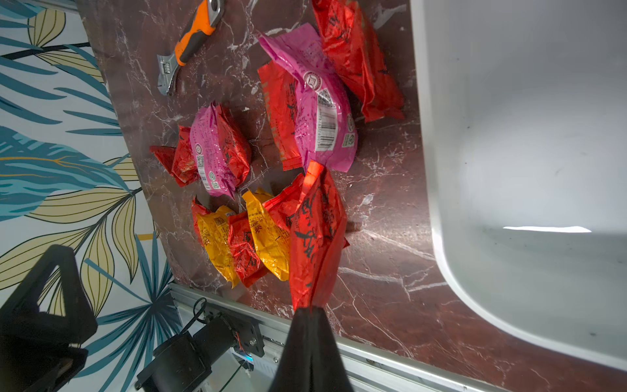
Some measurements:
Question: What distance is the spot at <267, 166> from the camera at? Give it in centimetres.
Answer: 28.7

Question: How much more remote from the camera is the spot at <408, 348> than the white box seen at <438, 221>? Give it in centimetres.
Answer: 11.2

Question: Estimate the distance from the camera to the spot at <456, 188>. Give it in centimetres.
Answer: 16.9

